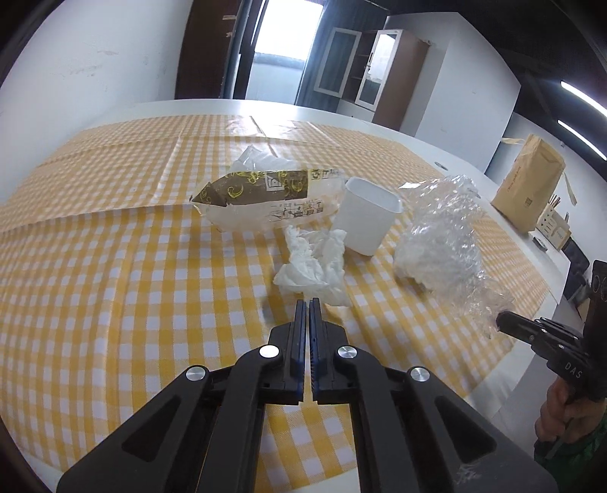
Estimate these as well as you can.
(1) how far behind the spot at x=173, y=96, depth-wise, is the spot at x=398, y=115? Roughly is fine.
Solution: 596 mm.
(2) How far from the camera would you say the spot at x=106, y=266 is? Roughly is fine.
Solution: 151 mm.
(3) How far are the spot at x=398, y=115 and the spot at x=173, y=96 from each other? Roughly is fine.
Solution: 2370 mm.
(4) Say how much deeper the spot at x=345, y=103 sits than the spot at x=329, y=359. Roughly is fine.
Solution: 2511 mm.
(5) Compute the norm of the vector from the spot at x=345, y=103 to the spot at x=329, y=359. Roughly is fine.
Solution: 3253 mm.
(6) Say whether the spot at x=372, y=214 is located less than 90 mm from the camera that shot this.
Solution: No.
